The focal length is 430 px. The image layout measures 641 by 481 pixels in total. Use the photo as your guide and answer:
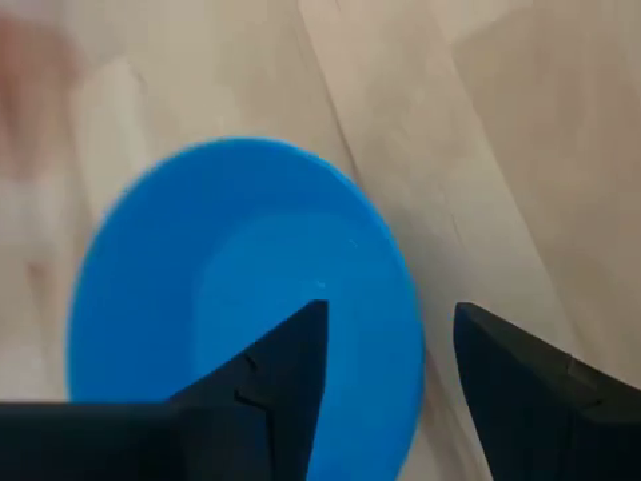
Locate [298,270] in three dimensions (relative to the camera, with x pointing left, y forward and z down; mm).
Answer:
(8, 165, 11)

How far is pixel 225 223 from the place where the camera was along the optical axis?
0.173 m

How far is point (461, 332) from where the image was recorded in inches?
3.84

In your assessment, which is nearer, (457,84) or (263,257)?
(457,84)

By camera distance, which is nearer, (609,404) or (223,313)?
(609,404)

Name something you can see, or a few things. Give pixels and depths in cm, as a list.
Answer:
- light blue bowl (243, 294): 17.5 cm

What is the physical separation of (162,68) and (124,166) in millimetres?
50

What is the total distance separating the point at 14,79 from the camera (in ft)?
0.873

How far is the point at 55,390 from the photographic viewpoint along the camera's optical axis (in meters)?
0.222

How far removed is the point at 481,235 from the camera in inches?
5.48

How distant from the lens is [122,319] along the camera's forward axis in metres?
0.164

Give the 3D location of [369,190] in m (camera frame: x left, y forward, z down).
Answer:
(-0.018, 0.159, -0.018)

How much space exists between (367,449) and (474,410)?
69 mm

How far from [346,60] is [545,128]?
7.9cm

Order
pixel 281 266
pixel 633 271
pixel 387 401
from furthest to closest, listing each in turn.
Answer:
1. pixel 281 266
2. pixel 387 401
3. pixel 633 271

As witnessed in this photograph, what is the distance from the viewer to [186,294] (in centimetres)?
17.8

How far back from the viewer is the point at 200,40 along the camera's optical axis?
204 millimetres

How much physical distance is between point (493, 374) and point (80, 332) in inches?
5.39
